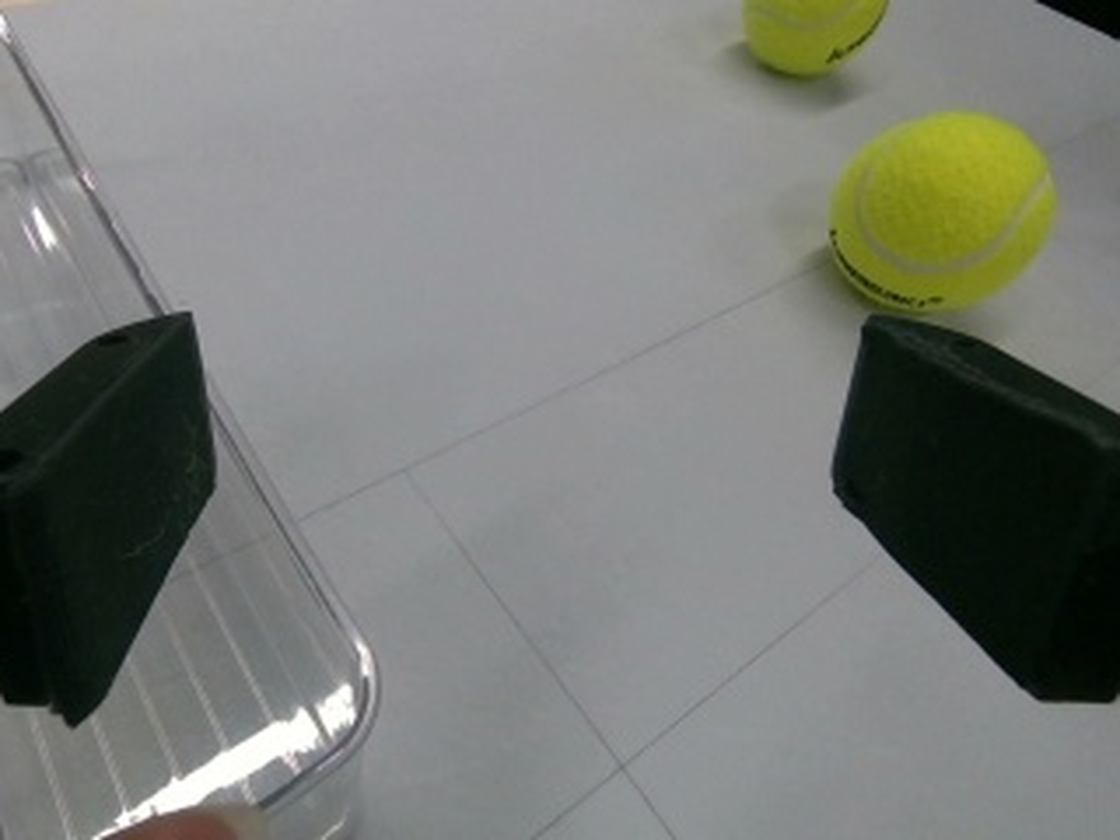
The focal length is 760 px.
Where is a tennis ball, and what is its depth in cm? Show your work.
Position in the image: (946, 197)
Edges: (943, 113), (943, 306)
Size in the image = 306 - 113 = 193 px
Physical size ≈ 6.2 cm
Depth = focal length * physical size / size in the image = 760 * 6.2 / 193 = 24.4 cm
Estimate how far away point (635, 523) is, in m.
0.20
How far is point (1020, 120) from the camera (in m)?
0.39
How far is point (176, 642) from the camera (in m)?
0.17
